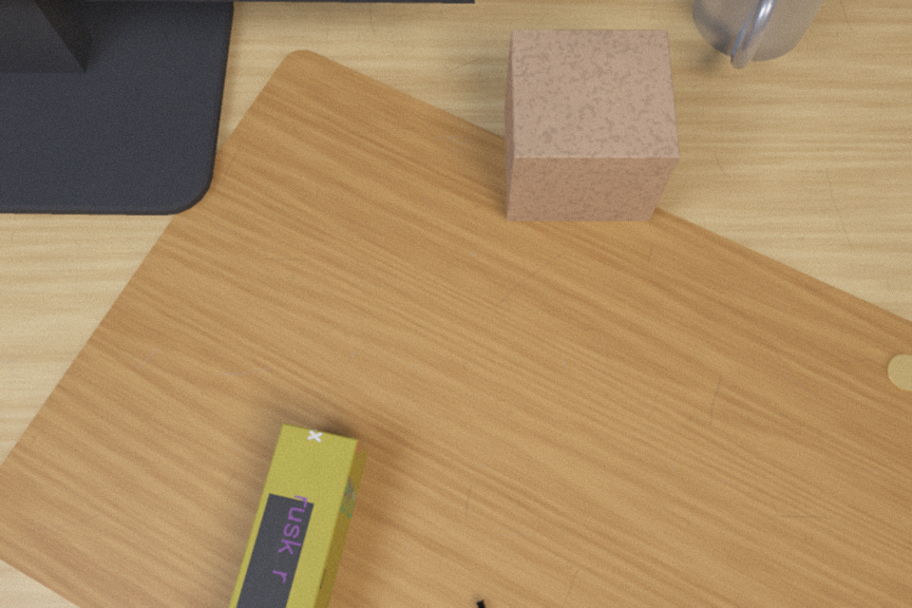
What depth does the camera see pixel (731, 135) at? A rough figure will do. 20 inches.
What's the distance to pixel (844, 572) from the camera position? A rough figure will do. 17 inches.
The box located at (588, 124) is less than 10 inches from camera, true? No.
From the camera's viewpoint, is pixel (585, 101) closer in than pixel (786, 110)? Yes.
